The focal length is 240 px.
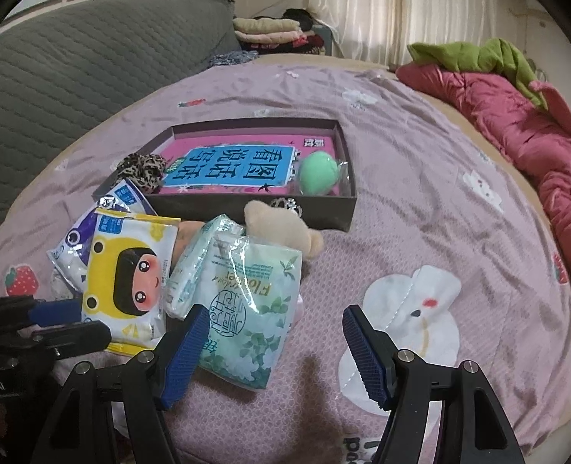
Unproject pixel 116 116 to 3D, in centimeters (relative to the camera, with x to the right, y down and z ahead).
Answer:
(-54.7, -39.3, 56.6)

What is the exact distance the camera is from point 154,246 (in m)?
0.163

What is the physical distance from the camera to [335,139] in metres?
0.348

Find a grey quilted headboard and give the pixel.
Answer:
(71, 71)

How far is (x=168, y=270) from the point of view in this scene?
164mm

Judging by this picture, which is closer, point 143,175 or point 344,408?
point 344,408

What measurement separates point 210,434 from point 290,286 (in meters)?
0.111

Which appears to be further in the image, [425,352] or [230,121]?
[230,121]

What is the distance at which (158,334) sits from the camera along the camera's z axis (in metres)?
0.141

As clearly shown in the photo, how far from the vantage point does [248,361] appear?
0.102 m

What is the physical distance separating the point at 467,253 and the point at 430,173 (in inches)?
5.36

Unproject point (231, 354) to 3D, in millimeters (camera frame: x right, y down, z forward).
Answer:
(-26, 60, 103)

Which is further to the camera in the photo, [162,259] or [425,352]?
[162,259]

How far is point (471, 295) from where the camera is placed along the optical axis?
0.525 feet

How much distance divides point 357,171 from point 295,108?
0.248 meters

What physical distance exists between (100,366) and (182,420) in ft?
0.275

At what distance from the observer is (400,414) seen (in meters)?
0.045

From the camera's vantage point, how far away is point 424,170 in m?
0.288

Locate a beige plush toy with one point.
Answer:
[278, 228]
